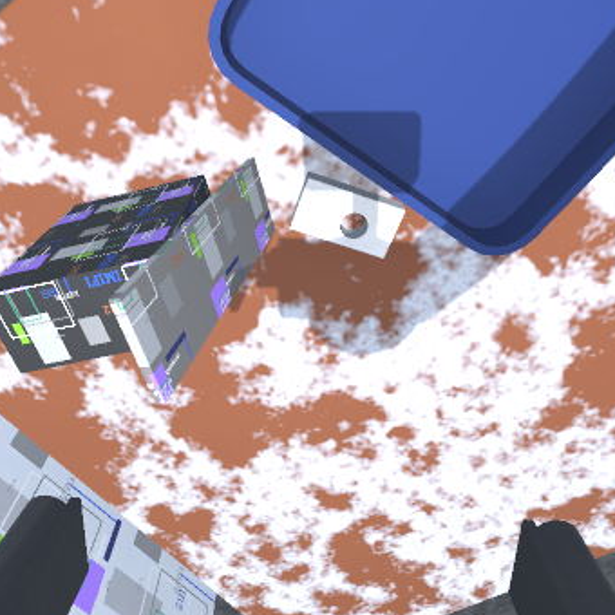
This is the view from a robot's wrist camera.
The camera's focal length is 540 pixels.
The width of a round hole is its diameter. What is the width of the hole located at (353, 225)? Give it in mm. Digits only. 19
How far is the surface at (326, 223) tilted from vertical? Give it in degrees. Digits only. 90
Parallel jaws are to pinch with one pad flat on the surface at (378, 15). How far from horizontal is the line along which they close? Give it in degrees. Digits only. 90
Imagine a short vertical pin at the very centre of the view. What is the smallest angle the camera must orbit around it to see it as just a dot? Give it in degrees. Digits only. 31
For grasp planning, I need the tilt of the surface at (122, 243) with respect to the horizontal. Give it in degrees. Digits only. 90
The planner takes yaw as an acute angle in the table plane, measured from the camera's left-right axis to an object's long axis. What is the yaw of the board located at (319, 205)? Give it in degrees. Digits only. 20
